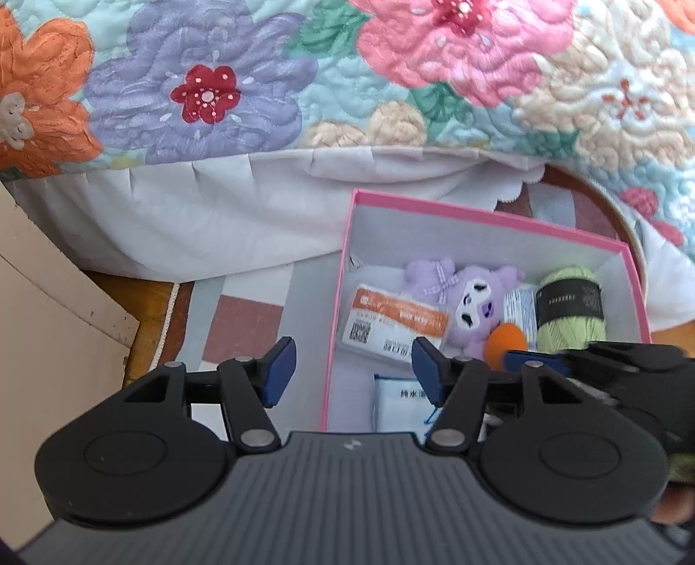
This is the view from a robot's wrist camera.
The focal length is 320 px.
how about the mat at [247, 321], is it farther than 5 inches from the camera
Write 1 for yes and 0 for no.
1
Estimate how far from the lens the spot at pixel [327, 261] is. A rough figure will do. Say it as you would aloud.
Thirteen inches
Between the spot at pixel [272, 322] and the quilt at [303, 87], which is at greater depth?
The spot at pixel [272, 322]
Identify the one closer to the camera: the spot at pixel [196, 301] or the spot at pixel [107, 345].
The spot at pixel [107, 345]
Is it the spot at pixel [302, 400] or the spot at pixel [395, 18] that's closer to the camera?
The spot at pixel [395, 18]
